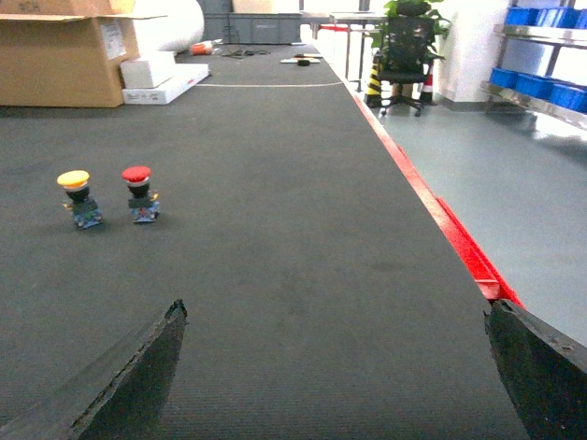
camera range to the spot at pixel (x=77, y=32): 1.061 meters
range offset the spot at pixel (x=411, y=284) behind the spot at pixel (x=78, y=418): 0.383 meters
lens-to-spot at pixel (x=112, y=15) distance: 1.083 meters
the spot at pixel (x=180, y=216) camera range: 0.588 meters
the spot at pixel (x=399, y=396) camera range: 0.324 meters
the spot at pixel (x=341, y=301) z-depth: 0.420 meters
